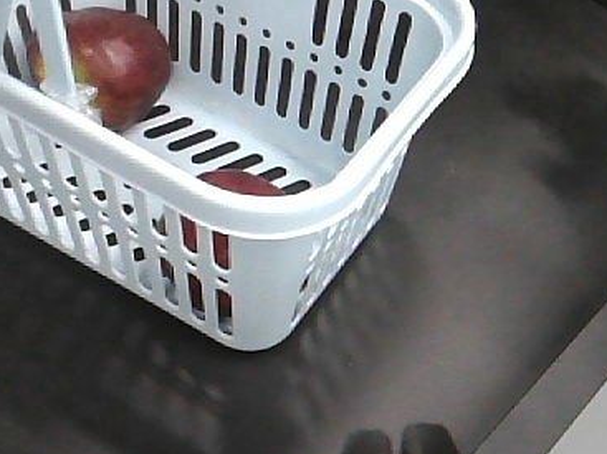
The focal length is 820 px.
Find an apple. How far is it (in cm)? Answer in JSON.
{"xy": [121, 53], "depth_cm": 46.4}
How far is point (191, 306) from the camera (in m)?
0.42
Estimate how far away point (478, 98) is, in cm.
60.7
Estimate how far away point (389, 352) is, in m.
0.47
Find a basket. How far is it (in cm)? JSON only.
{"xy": [368, 53], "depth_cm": 46.3}
